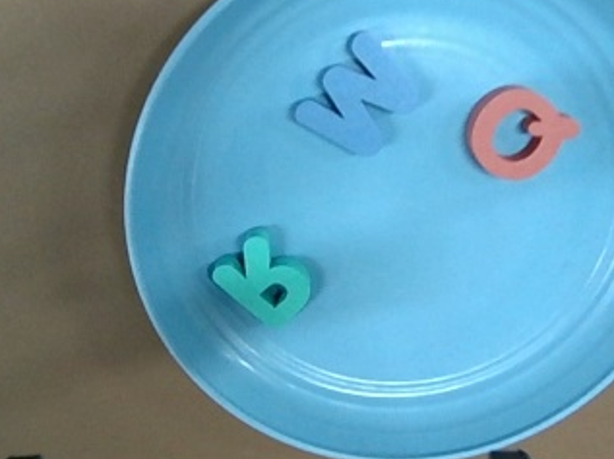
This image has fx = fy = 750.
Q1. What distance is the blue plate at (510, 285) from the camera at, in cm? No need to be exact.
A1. 29

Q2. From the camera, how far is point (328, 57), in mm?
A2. 251

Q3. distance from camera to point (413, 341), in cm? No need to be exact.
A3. 29

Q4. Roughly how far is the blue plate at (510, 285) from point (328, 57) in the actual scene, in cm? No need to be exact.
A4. 11

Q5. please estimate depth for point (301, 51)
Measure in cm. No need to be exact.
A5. 25

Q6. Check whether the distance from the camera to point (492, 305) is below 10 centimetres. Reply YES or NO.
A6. NO

